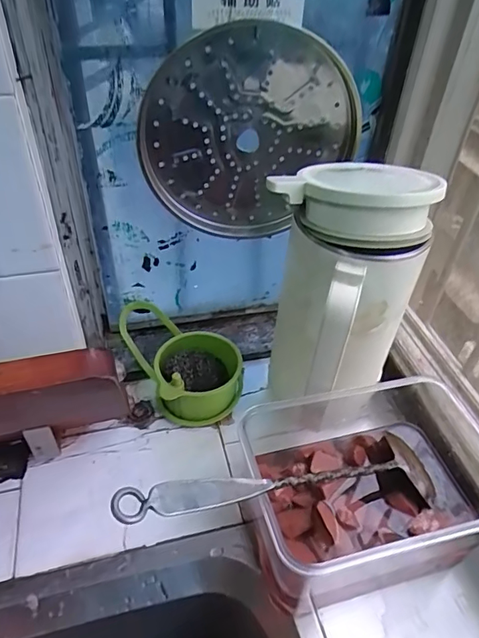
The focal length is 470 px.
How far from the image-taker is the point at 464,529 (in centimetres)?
36.6

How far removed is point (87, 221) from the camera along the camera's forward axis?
1.799ft

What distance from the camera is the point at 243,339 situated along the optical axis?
66.9 centimetres

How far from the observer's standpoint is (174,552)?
469 millimetres

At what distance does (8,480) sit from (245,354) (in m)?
0.318

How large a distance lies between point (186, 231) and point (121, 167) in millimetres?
110

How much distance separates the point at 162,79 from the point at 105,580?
47.7cm

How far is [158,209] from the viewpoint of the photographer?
0.558 m

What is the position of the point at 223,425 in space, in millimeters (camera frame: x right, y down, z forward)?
(-20, 129, 575)

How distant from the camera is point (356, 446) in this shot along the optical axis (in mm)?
490

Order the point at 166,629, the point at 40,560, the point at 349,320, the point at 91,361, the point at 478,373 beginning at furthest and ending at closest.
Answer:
the point at 478,373 > the point at 166,629 > the point at 40,560 > the point at 349,320 > the point at 91,361

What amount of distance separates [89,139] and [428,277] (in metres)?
0.478

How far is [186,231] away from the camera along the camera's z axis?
0.584 metres

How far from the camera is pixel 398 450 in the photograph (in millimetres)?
464

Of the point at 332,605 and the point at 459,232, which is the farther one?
the point at 459,232

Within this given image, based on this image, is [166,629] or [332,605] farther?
[166,629]

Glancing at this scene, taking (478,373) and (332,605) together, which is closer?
(332,605)

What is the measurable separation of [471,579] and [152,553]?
310mm

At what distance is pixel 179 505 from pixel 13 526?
0.840ft

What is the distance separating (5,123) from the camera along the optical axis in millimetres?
355

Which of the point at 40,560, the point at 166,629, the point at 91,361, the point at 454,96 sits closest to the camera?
the point at 91,361

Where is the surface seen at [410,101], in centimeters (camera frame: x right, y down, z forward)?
(18.7, -23.7, 51.7)

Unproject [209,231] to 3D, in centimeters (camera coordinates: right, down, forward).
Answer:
(-3.7, -10.9, 58.7)
